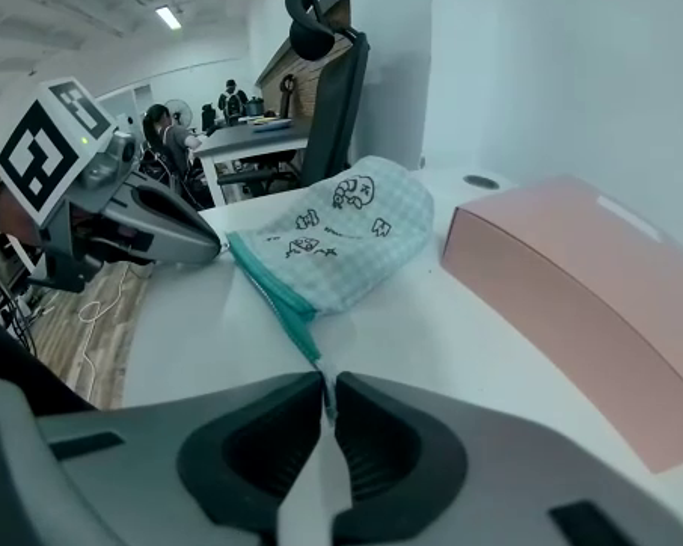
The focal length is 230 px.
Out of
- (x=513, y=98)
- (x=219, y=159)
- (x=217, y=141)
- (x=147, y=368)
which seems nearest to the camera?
(x=147, y=368)

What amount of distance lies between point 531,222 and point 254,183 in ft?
3.24

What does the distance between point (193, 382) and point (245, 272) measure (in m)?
0.10

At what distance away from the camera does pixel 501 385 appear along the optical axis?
117mm

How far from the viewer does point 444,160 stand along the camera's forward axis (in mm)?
516

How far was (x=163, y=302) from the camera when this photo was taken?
166 millimetres

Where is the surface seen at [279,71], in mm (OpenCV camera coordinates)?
(-766, -2534, 2209)

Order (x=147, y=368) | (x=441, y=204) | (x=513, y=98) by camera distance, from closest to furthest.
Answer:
(x=147, y=368), (x=441, y=204), (x=513, y=98)

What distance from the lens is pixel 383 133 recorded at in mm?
604

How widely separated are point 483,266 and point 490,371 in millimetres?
82

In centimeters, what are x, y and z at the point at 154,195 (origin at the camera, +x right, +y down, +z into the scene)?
(-16.8, -6.9, 16.2)

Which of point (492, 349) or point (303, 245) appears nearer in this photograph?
point (492, 349)

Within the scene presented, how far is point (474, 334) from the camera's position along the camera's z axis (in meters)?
0.14

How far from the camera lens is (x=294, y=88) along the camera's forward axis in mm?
1910

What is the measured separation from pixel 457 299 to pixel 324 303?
10.4 cm

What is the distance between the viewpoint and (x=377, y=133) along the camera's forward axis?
2.071 feet

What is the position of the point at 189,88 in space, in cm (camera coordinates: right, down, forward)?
(-339.3, -411.0, 356.6)

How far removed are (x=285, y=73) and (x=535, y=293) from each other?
10.085 ft

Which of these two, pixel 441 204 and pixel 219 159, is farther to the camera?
pixel 219 159

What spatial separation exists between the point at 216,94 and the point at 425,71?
5.97 meters

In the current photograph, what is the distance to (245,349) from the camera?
0.14 meters

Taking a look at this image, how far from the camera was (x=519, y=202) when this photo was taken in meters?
0.17
